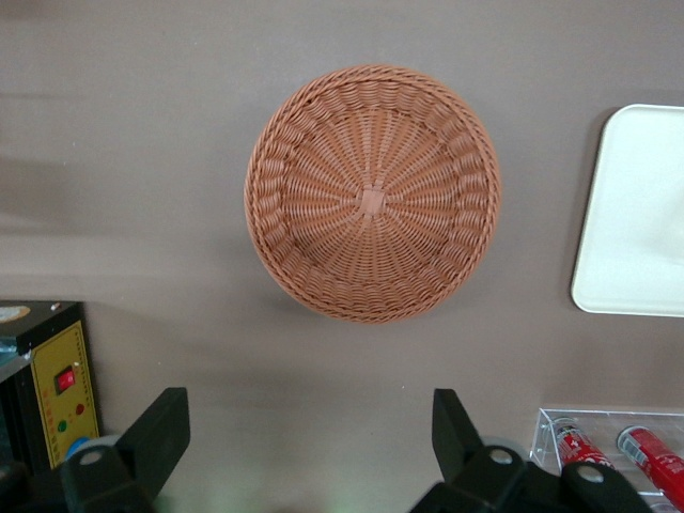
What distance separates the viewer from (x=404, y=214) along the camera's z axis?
1.706 ft

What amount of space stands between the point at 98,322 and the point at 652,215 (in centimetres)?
75.2

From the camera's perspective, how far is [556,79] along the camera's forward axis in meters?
0.495

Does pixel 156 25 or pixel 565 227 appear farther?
pixel 565 227

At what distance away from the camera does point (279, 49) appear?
487mm

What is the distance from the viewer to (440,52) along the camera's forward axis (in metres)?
0.488

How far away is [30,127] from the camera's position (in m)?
0.508

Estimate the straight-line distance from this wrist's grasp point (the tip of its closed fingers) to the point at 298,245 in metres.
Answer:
0.375

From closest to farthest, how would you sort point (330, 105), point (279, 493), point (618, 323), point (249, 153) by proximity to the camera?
point (330, 105) < point (249, 153) < point (618, 323) < point (279, 493)

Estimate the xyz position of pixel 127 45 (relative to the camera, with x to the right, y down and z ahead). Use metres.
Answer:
(-0.256, -0.255, 0.485)

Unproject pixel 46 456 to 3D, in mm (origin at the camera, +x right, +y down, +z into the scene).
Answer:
(-356, 232, 492)

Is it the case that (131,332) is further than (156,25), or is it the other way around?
(131,332)

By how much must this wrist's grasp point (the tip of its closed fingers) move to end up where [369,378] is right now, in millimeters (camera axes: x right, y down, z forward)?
(47, 115, 429)

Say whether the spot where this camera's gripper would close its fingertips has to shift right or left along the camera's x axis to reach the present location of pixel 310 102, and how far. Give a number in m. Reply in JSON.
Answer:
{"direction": "left", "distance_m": 0.026}

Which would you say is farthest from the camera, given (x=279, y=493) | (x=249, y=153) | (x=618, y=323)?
(x=279, y=493)

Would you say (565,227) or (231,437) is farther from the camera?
(231,437)

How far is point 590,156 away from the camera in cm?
51.7

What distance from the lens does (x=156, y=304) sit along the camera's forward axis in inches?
22.22

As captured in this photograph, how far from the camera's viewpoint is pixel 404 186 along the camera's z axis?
0.513m

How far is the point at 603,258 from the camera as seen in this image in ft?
1.791

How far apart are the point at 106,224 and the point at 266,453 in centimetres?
39.8

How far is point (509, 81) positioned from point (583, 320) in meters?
0.334

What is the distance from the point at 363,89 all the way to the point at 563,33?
0.815ft

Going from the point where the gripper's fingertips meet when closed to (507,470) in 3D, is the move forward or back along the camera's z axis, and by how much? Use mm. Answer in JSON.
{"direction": "back", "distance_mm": 65}

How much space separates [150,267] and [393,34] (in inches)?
16.72

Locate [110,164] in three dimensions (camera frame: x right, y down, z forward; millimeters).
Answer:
(-295, -123, 518)

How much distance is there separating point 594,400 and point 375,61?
560 mm
